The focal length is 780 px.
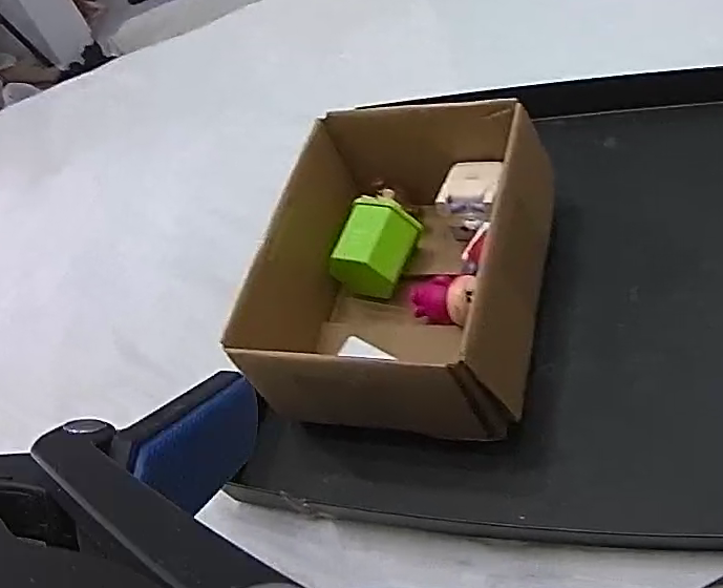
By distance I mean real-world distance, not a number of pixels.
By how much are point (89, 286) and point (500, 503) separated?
1.520ft

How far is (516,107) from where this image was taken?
48.4 cm

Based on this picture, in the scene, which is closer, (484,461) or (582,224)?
(484,461)

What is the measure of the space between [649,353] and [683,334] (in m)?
0.025

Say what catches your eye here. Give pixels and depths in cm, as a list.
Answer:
- small white toy [468, 187]: 52.1 cm
- green block [371, 245]: 51.8 cm
- brown cardboard box [377, 392]: 43.4 cm
- shallow black tray [704, 297]: 45.7 cm

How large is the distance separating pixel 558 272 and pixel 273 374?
20.2 cm

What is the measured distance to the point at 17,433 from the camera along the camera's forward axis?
2.125 feet

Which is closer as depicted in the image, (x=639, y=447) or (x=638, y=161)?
(x=639, y=447)

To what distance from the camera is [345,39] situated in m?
0.812

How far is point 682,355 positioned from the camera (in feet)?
1.455

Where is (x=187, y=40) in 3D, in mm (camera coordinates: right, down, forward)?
(-235, -320, 969)

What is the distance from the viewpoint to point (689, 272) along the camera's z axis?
18.56 inches

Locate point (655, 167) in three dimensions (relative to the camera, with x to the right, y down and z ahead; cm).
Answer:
(21.0, -8.9, 52.9)

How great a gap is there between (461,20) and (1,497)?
29.37 inches

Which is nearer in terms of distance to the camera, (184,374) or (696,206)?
(696,206)

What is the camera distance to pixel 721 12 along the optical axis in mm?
606

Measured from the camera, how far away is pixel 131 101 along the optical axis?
92.6 centimetres

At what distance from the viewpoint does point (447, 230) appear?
0.565 metres
